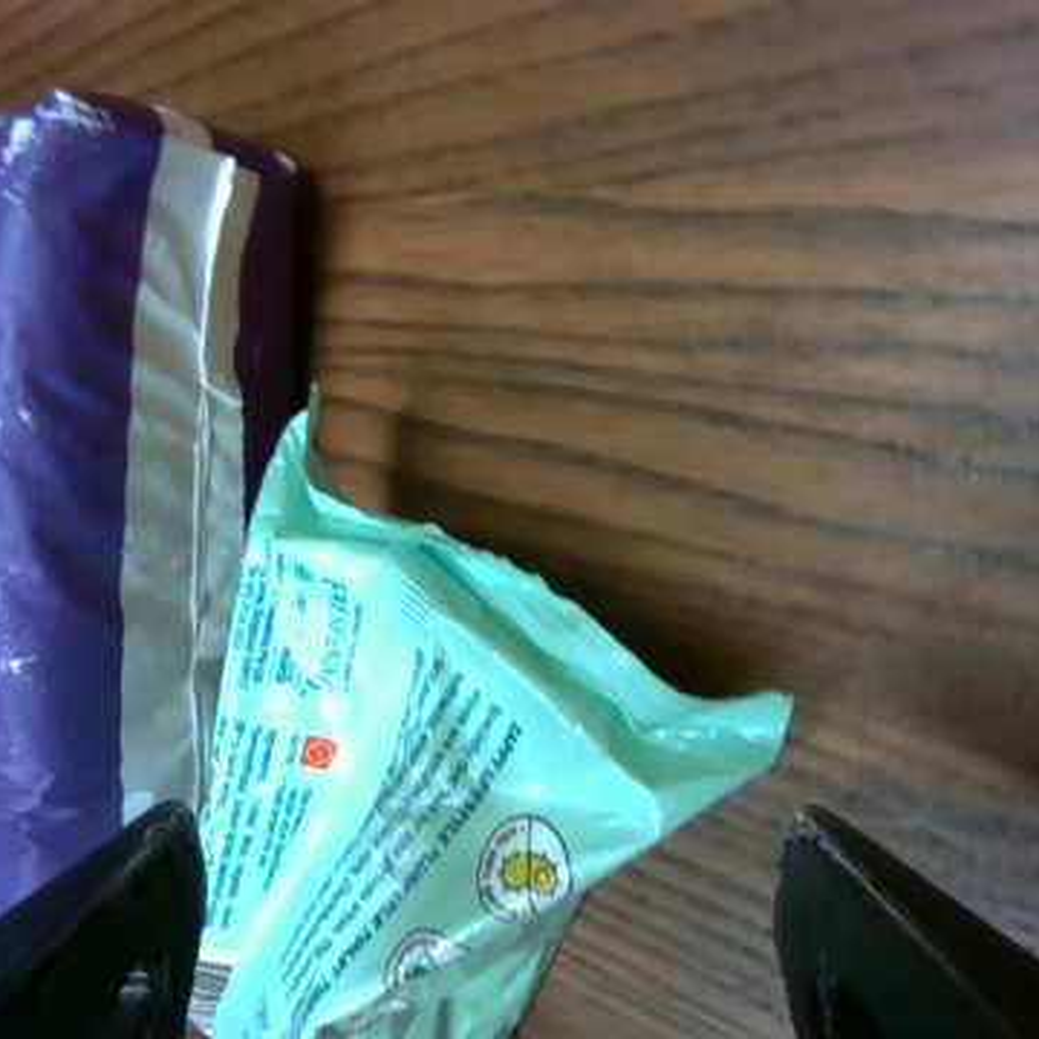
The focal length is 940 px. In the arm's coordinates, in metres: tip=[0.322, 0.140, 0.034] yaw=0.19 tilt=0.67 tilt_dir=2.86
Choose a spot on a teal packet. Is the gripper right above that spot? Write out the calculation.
Teal packet: at (457, 751)
Spot straight below the gripper: (566, 801)
Gap right in the picture ≈ -0.016 m
Gap up in the picture ≈ 0.003 m
Picture right, in the arm's axes = (cos(yaw), sin(yaw)) = (cos(0.19), sin(0.19)) = (0.982, 0.189)
Picture up, in the arm's axes = (-sin(yaw), cos(yaw)) = (-0.189, 0.982)
Move = gap right × picture right + gap up × picture up = -0.016 × (0.982, 0.189) + 0.003 × (-0.189, 0.982) = (-0.016, 0.000) m
Target = tip + move = (0.322, 0.140) + (-0.016, 0.000) = (0.306, 0.140) m
Distance to move = √((-0.016)² + 0.000²) = 0.016 m
Lined up (within 0.02 m)? 0.016 < 0.02, so yes
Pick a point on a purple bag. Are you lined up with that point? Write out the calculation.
Purple bag: at (15, 275)
Spot straight below the gripper: (566, 801)
Gap right in the picture ≈ -0.075 m
Gap up in the picture ≈ 0.062 m
Picture right, in the arm's axes = (cos(yaw), sin(yaw)) = (cos(0.19), sin(0.19)) = (0.982, 0.189)
Picture up, in the arm's axes = (-sin(yaw), cos(yaw)) = (-0.189, 0.982)
Move = gap right × picture right + gap up × picture up = -0.075 × (0.982, 0.189) + 0.062 × (-0.189, 0.982) = (-0.085, 0.047) m
Target = tip + move = (0.322, 0.140) + (-0.085, 0.047) = (0.237, 0.187) m
Distance to move = √((-0.085)² + 0.047²) = 0.097 m
Lined up (within 0.02 m)? 0.097 ≥ 0.02, so no
